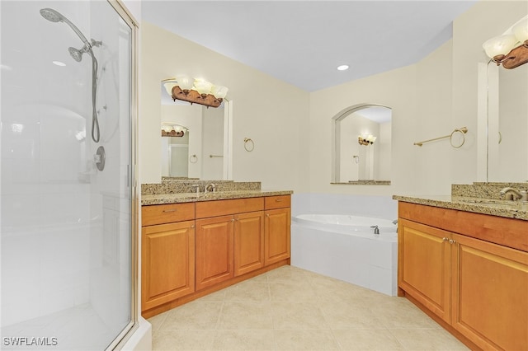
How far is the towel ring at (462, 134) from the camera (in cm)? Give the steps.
Edges: (458, 128), (458, 148)
Actual span ~ 18.1 cm
Span in the image = 148 - 128 = 20 px
Focal length ~ 240 px
Distance from the camera = focal length * actual span / span in the image = 240 * 18.1 / 20 = 217.2 cm
